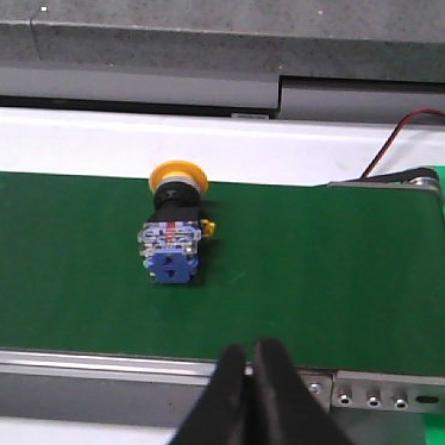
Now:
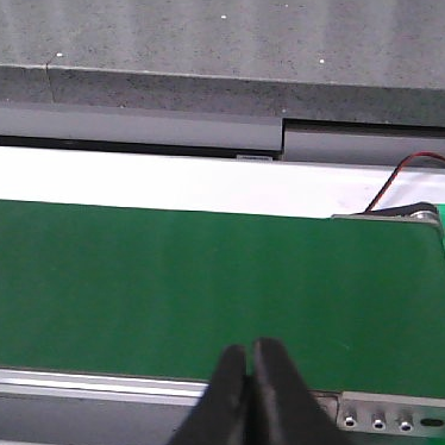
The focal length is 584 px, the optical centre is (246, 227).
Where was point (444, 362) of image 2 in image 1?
[441, 339]
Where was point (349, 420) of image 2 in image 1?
[344, 398]
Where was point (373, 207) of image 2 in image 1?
[371, 169]
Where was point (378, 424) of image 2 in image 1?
[373, 401]
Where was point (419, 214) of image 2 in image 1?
[418, 181]
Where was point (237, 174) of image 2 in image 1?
[232, 135]
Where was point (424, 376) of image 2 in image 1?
[421, 354]
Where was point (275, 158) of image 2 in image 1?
[271, 117]
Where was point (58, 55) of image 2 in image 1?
[43, 9]
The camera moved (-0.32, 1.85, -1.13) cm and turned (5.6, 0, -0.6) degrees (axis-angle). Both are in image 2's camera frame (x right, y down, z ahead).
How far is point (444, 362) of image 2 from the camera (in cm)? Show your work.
Same point in image 1: (441, 339)
Lens distortion: small
Corrected for the turn = (441, 339) rotated by (-5.6, 0, 0.6) degrees = (444, 402)
Parallax in y = 402 - 362 = 40 px
Pixels from centre = 402 - 227 = 175 px
Depth = (focal length · move down - pixels from centre · move ahead) / parallax = (584 · 1.85 - 175 · (-1.13)) / 40 = (1080.4 - (-197.75)) / 40 = 1278.15 / 40 = 32.0 cm
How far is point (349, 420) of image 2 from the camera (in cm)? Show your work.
Same point in image 1: (344, 398)
Lens distortion: small
Corrected for the turn = (344, 398) rotated by (-5.6, 0, 0.6) degrees = (345, 463)
Parallax in y = 463 - 420 = 43 px
Pixels from centre = 463 - 227 = 236 px
Depth = (focal length · move down - pixels from centre · move ahead) / parallax = (584 · 1.85 - 236 · (-1.13)) / 43 = (1080.4 - (-266.68)) / 43 = 1347.08 / 43 = 31.3 cm
